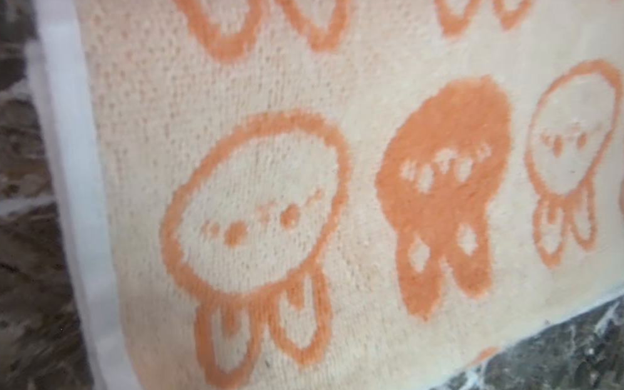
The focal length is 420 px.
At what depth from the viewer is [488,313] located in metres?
0.147

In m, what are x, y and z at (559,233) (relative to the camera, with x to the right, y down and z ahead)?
(0.086, 0.012, 0.162)

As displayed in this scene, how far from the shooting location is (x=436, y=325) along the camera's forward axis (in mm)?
136

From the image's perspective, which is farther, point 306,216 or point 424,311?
point 424,311

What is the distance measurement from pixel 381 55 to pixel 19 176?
0.084m

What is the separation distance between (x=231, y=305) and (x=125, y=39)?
0.060 meters

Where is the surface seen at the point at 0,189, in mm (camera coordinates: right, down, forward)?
(-67, -1, 82)

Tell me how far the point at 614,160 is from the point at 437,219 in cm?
8.9

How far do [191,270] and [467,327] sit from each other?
94 mm

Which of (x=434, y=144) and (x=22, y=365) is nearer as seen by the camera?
(x=22, y=365)

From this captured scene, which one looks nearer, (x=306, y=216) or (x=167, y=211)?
(x=167, y=211)

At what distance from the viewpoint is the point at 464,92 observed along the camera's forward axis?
118mm

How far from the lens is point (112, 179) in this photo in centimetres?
7.4

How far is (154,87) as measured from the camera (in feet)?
0.236

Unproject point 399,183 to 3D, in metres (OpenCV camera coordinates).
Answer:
(0.023, -0.003, 0.118)

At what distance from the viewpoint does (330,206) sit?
10.7cm

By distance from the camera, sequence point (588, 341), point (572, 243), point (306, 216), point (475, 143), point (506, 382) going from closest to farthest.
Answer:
point (306, 216)
point (475, 143)
point (572, 243)
point (506, 382)
point (588, 341)

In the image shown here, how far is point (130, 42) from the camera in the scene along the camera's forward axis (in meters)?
0.068

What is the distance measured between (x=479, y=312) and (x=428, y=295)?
23 mm

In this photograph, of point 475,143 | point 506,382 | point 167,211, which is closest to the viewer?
point 167,211

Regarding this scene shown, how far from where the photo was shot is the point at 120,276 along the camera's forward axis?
8.2cm

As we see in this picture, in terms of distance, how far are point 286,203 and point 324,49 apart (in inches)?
1.31

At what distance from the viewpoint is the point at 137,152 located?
0.075 m
